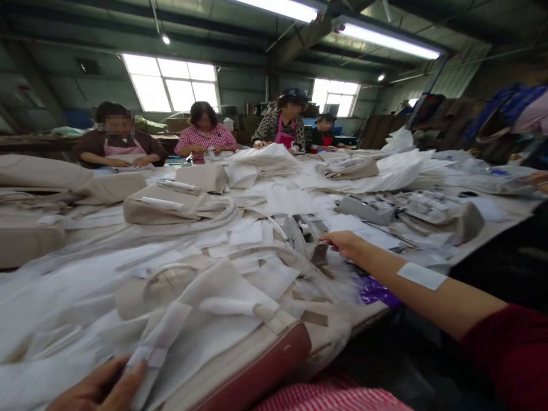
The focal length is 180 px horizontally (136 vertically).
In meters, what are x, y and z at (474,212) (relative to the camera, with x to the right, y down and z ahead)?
(0.817, 0.039, 0.724)

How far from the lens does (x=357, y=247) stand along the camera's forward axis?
1.191 ft

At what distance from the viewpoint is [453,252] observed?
23.08 inches

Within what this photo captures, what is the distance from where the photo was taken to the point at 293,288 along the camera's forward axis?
1.413 feet

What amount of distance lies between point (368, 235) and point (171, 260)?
22.84 inches

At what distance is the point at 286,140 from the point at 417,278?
1.730 m

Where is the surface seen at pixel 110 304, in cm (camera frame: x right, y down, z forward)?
(-33.7, 27.1, 36.1)

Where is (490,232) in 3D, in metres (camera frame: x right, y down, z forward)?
(0.891, 0.147, 0.734)

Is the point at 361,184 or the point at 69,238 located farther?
the point at 361,184

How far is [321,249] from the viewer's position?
18.80 inches

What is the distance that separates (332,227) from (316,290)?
0.286m

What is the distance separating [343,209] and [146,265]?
74.9cm

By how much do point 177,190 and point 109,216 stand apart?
11.63 inches

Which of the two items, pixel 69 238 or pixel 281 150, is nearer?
pixel 69 238

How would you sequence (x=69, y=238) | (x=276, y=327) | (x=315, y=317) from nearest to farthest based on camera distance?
(x=276, y=327), (x=315, y=317), (x=69, y=238)

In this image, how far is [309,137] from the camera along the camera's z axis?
223.2 cm

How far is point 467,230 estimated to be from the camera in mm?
645

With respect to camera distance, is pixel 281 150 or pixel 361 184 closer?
pixel 361 184

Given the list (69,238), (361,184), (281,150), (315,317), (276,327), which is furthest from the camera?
(281,150)

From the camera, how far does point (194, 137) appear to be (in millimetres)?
1551

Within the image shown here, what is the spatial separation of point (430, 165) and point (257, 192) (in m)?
1.021

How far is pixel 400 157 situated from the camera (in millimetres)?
1138

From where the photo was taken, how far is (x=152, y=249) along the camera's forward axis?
543 mm
